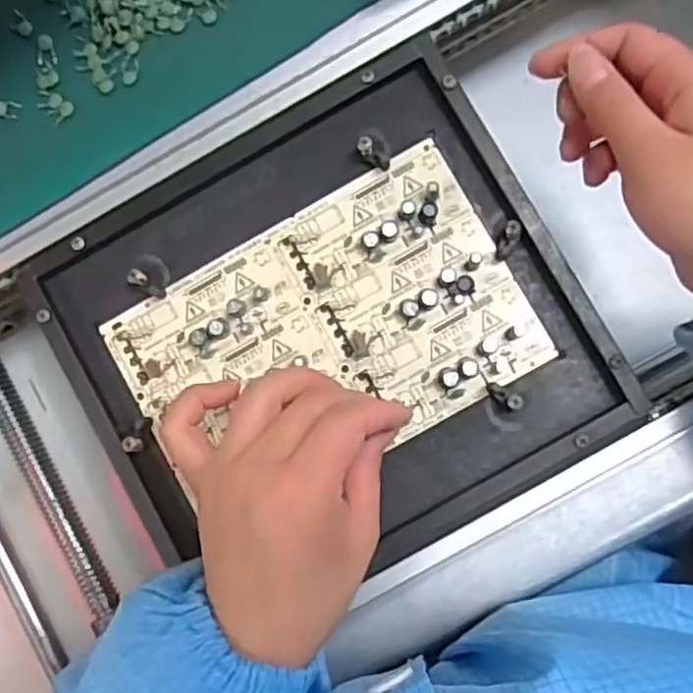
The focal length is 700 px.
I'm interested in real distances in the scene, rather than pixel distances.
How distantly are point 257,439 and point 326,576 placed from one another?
2.59 inches

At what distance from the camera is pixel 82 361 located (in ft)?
1.251

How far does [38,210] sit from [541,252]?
0.274 meters

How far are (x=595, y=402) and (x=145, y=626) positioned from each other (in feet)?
0.801

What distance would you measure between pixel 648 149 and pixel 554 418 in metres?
0.141

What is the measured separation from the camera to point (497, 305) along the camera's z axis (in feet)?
1.212

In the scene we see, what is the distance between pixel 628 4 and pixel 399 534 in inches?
15.64

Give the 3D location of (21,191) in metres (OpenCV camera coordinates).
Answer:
(-0.181, -0.086, 0.387)

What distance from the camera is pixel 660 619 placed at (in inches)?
12.40

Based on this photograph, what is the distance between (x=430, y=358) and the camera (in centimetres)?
37.1

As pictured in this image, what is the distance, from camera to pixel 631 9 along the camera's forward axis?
1.582 feet

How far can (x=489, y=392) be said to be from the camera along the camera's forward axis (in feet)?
1.198

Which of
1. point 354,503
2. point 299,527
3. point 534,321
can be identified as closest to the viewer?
point 299,527

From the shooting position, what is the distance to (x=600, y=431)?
35.0cm

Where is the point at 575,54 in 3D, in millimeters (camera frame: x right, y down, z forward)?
(102, -130, 309)

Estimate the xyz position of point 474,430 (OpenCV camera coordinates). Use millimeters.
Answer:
(68, 44, 367)

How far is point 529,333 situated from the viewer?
1.214ft

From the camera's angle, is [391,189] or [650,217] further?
[391,189]

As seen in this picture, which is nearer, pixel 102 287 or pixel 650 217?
pixel 650 217

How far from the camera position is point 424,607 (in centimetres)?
35.3

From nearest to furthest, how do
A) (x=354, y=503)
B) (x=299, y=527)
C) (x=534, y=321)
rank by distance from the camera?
(x=299, y=527) → (x=354, y=503) → (x=534, y=321)

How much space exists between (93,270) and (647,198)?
285 millimetres

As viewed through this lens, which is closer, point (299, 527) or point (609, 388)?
point (299, 527)
